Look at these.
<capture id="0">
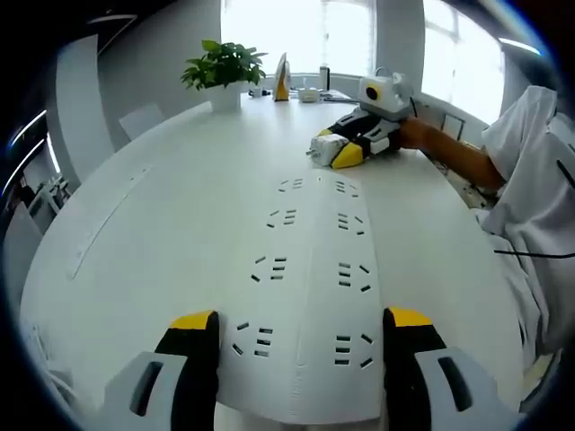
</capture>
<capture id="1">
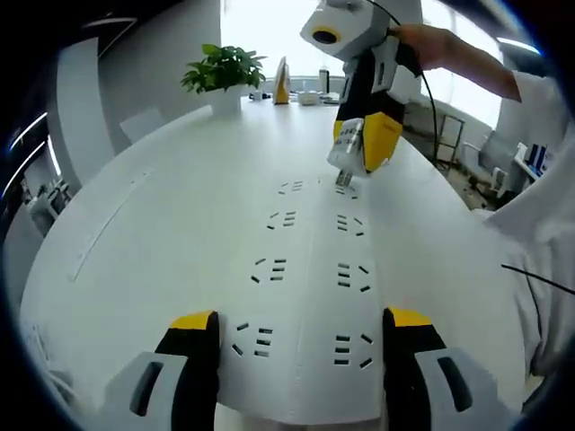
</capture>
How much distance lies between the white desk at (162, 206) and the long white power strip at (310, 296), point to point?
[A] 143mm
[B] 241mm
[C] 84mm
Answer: B
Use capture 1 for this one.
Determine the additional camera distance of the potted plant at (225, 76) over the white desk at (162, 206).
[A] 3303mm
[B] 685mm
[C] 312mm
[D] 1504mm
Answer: C
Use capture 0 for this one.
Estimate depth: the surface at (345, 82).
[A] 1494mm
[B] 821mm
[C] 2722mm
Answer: A
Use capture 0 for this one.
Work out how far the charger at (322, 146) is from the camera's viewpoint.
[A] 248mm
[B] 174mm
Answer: A
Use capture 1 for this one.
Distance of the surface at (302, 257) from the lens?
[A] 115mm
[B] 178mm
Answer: A
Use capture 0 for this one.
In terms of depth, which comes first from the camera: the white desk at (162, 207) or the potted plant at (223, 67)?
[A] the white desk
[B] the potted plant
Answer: A
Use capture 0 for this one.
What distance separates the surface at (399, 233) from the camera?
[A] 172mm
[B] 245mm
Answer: A
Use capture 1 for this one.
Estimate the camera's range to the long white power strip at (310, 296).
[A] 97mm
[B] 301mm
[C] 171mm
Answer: A
